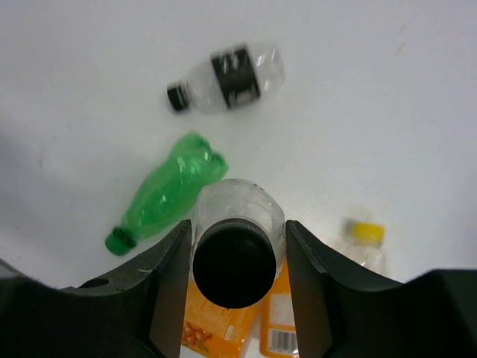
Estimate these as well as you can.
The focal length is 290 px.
<question>If pixel size alone were used to judge real size, would that method overestimate or underestimate the black label at (234, 70) relative to the black cap at (234, 265)?</question>
<answer>underestimate</answer>
<question>A curtain is lowered over the photo from its top edge. Which of the black label at (234, 70) or the black cap at (234, 265) gets covered first?</question>
<answer>the black label</answer>
